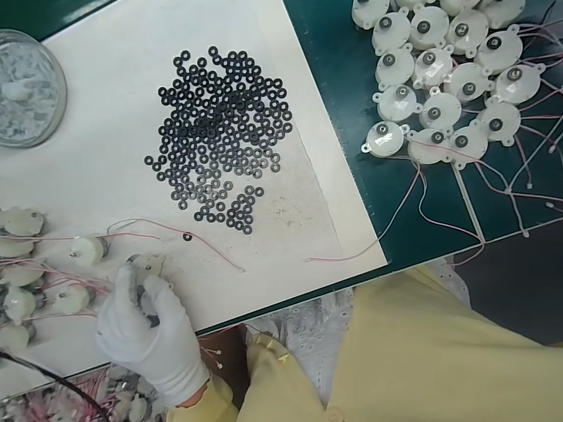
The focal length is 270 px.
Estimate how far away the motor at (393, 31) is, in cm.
26.0
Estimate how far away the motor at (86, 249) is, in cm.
31.4
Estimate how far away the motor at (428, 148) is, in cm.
25.9
